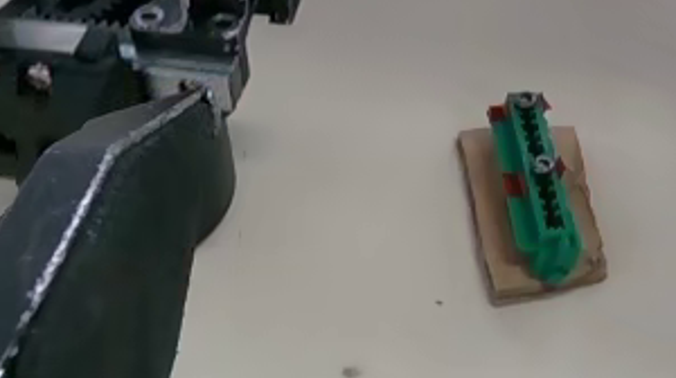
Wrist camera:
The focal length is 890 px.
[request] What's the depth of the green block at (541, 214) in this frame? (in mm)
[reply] 196
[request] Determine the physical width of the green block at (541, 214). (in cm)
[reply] 1.3
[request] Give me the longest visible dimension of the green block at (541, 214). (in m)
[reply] 0.047
